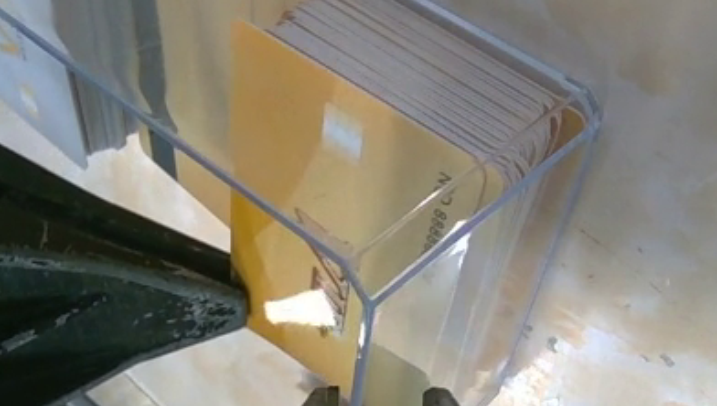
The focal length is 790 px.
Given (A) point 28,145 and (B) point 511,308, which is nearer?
(B) point 511,308

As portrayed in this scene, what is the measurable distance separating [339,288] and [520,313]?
1.66 inches

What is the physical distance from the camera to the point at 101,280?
164mm

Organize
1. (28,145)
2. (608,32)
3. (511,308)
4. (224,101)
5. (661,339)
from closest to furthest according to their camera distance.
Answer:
(608,32), (661,339), (511,308), (224,101), (28,145)

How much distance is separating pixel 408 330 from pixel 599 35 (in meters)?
0.06

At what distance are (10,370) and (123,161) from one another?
0.421ft

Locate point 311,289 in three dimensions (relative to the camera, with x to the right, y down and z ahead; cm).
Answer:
(-1.0, 1.9, 17.0)

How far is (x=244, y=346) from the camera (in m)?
0.29

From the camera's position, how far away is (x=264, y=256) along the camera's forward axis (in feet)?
0.58

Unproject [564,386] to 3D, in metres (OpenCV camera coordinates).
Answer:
(0.048, 0.043, 0.178)

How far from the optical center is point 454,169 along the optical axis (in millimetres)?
126

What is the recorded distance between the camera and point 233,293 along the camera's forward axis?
186 mm

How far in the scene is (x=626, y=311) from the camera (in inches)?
6.07

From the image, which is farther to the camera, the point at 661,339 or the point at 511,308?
the point at 511,308

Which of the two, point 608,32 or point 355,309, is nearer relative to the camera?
point 608,32

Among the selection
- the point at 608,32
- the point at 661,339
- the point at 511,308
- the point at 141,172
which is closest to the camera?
the point at 608,32

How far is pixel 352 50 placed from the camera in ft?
0.46

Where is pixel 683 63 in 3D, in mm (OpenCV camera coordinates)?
(51, -22, 124)

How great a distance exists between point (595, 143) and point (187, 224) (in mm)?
170

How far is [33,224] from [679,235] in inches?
4.71

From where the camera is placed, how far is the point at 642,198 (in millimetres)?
140

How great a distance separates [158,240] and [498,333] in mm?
79

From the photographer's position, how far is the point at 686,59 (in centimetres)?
12.3
